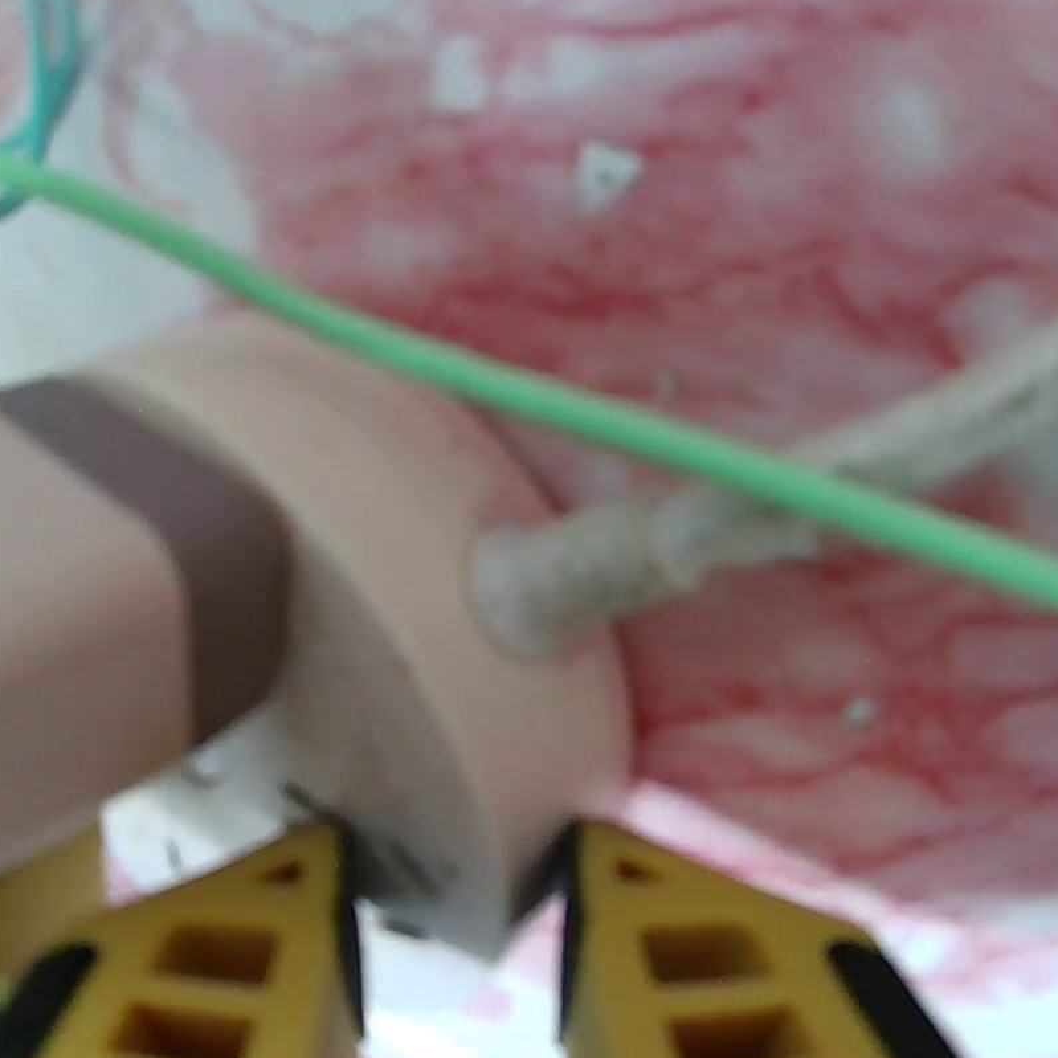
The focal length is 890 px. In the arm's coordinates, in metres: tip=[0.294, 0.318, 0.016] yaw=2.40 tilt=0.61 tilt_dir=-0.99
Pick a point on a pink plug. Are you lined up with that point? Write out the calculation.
Pink plug: at (4, 617)
Where the gripper would land, going straight down: (489, 879)
Gap right in the image ≈ -0.019 m
Gap up in the image ≈ 0.045 m
Image right, in the arm's axes = (cos(yaw), sin(yaw)) = (cos(2.40), sin(2.40)) = (-0.737, 0.675)
Image up, in the arm's axes = (-sin(yaw), cos(yaw)) = (-0.675, -0.737)
Move = gap right * image right + gap up * image up = -0.019 * (-0.737, 0.675) + 0.045 * (-0.675, -0.737) = (-0.016, -0.046) m
Goal = tip + move = (0.294, 0.318) + (-0.016, -0.046) = (0.278, 0.272) m
Distance to move = sqrt((-0.016)^2 + (-0.046)^2) = 0.049 m
Lined up (within 0.02 m)? 0.049 >= 0.02, so no
